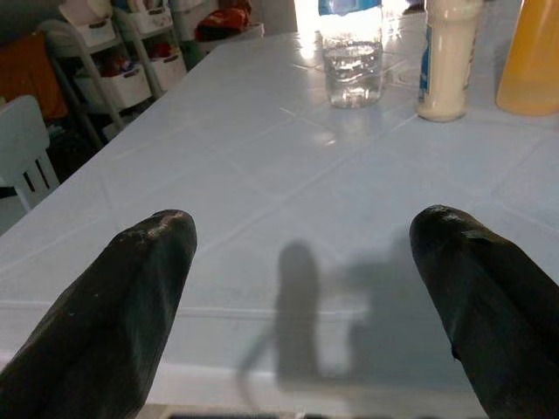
camera-to-spot at (376, 267) distance: 20 centimeters.
camera-to-spot at (75, 208) distance: 32 centimeters.
camera-to-spot at (391, 254) distance: 21 centimeters.
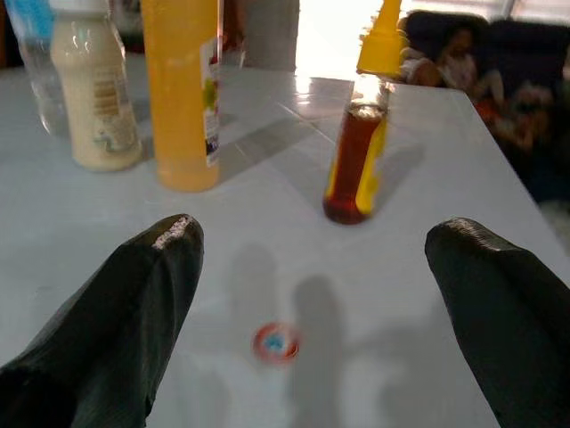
camera-to-spot at (397, 185) distance: 40 centimeters.
camera-to-spot at (26, 288) distance: 24 centimeters.
camera-to-spot at (397, 14) distance: 25 centimeters.
